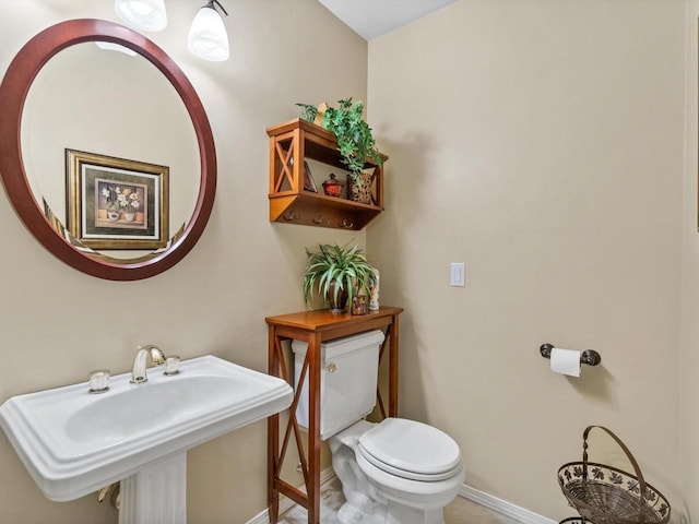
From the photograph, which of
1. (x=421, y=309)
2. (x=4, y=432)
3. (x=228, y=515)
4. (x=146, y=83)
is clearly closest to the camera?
(x=4, y=432)

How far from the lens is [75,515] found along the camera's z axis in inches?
42.0

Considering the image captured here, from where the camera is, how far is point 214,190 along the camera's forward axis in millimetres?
1409

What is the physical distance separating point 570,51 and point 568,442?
1.70m

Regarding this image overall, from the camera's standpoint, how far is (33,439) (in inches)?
30.7

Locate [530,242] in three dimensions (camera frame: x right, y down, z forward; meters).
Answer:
(0.84, -0.09, 1.65)

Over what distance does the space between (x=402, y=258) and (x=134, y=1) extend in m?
1.58

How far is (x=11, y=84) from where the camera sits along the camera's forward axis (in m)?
0.96

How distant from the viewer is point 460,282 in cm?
186

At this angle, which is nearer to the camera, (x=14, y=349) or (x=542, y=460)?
(x=14, y=349)

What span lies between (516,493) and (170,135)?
217cm

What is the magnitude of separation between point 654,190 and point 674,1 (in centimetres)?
70

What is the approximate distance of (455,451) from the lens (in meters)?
1.46

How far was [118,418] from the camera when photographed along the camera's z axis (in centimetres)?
104

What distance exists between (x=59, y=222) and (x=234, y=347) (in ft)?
2.49

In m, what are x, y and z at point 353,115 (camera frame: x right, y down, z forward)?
(0.02, -0.68, 1.65)

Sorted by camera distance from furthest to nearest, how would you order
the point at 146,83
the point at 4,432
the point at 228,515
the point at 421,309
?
the point at 421,309 → the point at 228,515 → the point at 146,83 → the point at 4,432

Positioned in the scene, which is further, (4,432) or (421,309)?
(421,309)

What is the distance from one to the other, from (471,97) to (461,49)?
0.27 meters

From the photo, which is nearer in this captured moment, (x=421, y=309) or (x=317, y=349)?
(x=317, y=349)

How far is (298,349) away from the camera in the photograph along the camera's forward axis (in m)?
1.66

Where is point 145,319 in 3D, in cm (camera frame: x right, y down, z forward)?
(-70, 20, 123)

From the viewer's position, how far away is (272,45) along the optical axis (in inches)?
65.4
